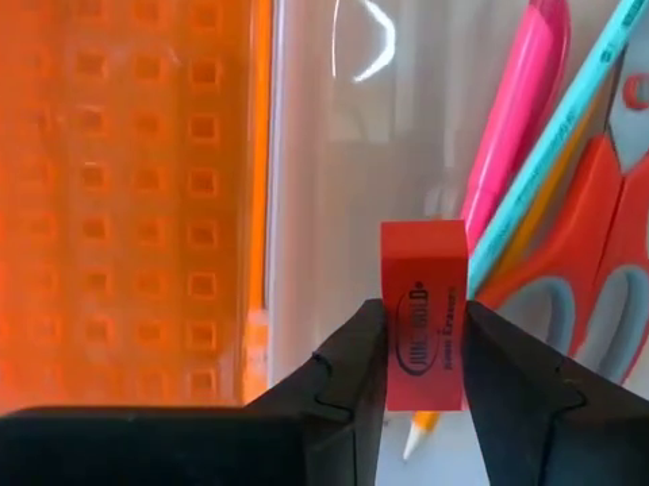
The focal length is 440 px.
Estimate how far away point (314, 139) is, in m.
0.14
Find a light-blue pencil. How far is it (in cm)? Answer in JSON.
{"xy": [564, 123], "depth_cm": 12.7}
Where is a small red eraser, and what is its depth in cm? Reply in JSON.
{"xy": [425, 272], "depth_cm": 9.4}
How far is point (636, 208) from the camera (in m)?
0.14
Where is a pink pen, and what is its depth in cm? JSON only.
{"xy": [517, 123], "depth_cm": 13.0}
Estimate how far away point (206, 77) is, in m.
0.14
